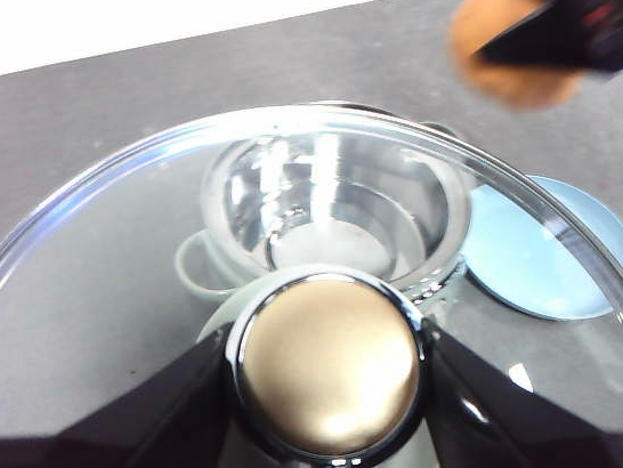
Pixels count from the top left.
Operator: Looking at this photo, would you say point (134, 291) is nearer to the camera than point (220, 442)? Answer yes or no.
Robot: No
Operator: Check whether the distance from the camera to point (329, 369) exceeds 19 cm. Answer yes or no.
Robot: No
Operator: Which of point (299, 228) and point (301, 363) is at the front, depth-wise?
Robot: point (301, 363)
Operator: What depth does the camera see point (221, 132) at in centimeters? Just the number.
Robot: 18
